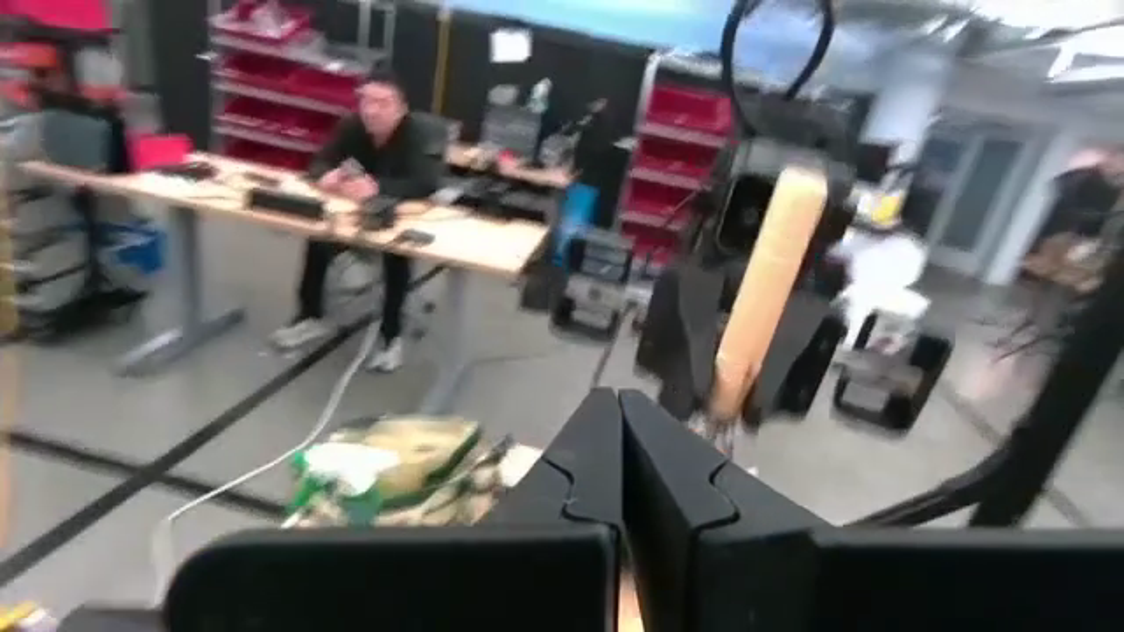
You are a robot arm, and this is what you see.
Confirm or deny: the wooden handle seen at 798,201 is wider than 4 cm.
no

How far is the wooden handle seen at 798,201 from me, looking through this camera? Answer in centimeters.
19.4

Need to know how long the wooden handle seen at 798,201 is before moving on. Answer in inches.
3.7

